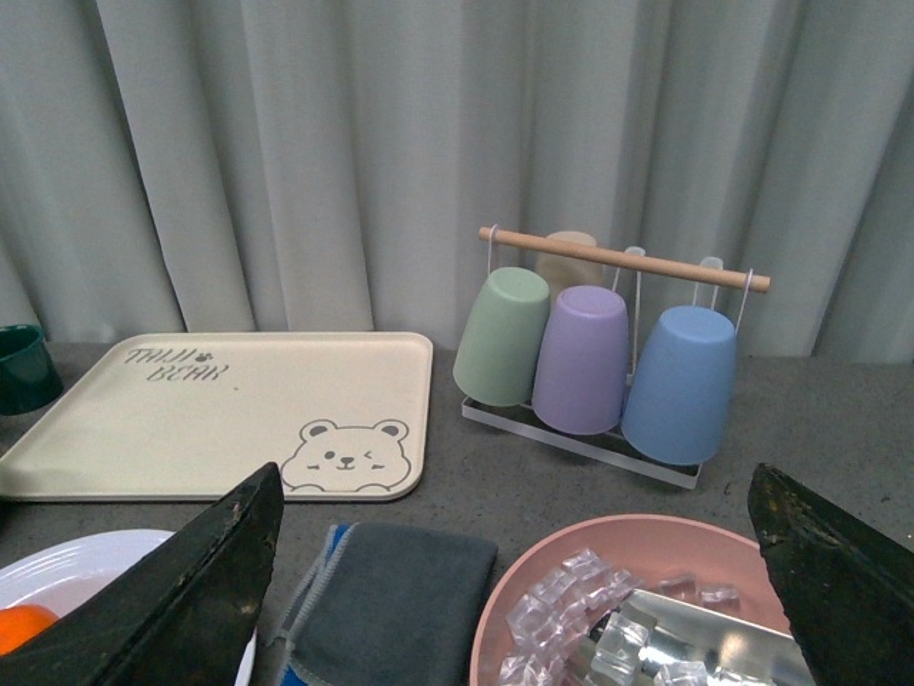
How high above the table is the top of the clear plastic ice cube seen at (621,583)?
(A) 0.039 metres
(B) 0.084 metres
(B) 0.084 metres
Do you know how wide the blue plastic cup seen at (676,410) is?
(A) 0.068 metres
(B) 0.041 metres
(A) 0.068 metres
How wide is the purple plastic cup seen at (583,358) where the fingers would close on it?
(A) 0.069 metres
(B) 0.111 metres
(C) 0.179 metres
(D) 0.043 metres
(A) 0.069 metres
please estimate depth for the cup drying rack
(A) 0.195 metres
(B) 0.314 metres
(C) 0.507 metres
(C) 0.507 metres
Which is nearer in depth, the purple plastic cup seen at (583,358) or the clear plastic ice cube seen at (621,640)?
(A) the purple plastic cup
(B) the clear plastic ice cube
(B) the clear plastic ice cube
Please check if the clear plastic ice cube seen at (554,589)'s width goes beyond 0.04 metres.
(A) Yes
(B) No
(B) No
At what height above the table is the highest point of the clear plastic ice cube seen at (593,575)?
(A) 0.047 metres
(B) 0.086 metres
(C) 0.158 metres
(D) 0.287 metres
(B) 0.086 metres
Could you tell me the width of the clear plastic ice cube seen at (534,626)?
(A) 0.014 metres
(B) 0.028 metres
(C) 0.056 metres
(B) 0.028 metres
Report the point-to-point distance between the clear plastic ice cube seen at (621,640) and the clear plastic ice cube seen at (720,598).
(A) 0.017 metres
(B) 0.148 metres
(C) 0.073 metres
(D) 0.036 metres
(C) 0.073 metres
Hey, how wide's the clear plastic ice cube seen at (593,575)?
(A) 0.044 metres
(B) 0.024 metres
(B) 0.024 metres
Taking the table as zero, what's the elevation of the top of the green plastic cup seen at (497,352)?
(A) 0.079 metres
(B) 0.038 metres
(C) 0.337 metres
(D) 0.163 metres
(D) 0.163 metres
